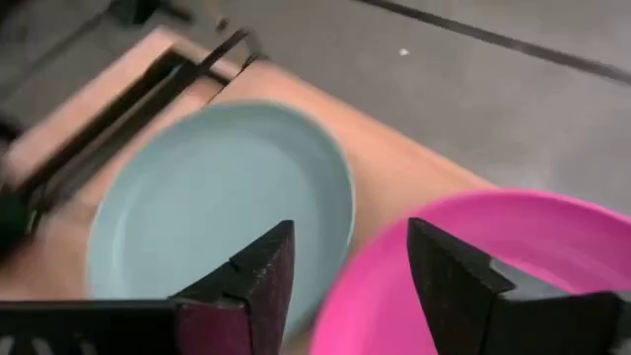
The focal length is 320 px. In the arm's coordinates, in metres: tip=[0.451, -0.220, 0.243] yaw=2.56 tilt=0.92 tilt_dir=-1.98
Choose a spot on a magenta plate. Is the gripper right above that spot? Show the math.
Magenta plate: pixel (503, 222)
Going straight down, the gripper lands at: (368, 273)
Offset right in the picture ≈ 0.070 m
Offset up in the picture ≈ 0.023 m
Picture right, in the arm's axes = (cos(yaw), sin(yaw)) = (cos(2.56), sin(2.56)) = (-0.836, 0.549)
Picture up, in the arm's axes = (-sin(yaw), cos(yaw)) = (-0.549, -0.836)
Move = offset right × picture right + offset up × picture up = 0.070 × (-0.836, 0.549) + 0.023 × (-0.549, -0.836) = (-0.071, 0.019) m
Target = tip + move = (0.451, -0.220) + (-0.071, 0.019) = (0.380, -0.201) m
Length of the move = √((-0.071)² + 0.019²) = 0.073 m
Lined up (within 0.02 m)? 0.073 ≥ 0.02, so no
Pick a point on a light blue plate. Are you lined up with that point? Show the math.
Light blue plate: pixel (213, 197)
Going straight down, the gripper lands at: (368, 273)
Offset right in the picture ≈ -0.112 m
Offset up in the picture ≈ 0.068 m
Picture right, in the arm's axes = (cos(yaw), sin(yaw)) = (cos(2.56), sin(2.56)) = (-0.836, 0.549)
Picture up, in the arm's axes = (-sin(yaw), cos(yaw)) = (-0.549, -0.836)
Move = offset right × picture right + offset up × picture up = -0.112 × (-0.836, 0.549) + 0.068 × (-0.549, -0.836) = (0.056, -0.118) m
Target = tip + move = (0.451, -0.220) + (0.056, -0.118) = (0.507, -0.338) m
Length of the move = √(0.056² + (-0.118)²) = 0.131 m
Lined up (within 0.02 m)? 0.131 ≥ 0.02, so no
